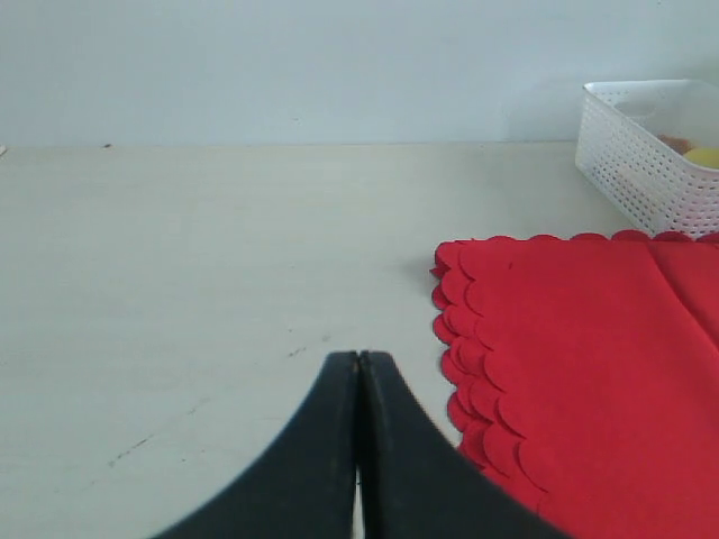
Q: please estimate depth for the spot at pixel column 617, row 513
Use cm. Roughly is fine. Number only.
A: 29
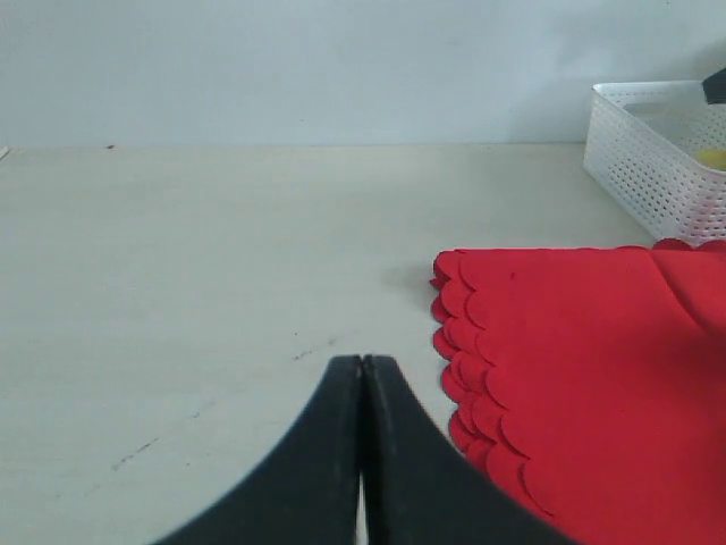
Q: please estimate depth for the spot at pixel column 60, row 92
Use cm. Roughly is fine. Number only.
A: 63
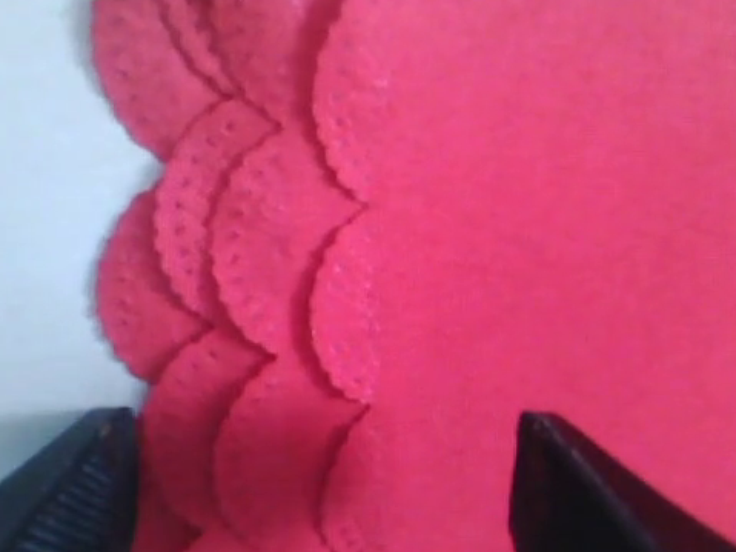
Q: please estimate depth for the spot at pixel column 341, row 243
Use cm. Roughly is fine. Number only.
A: 12
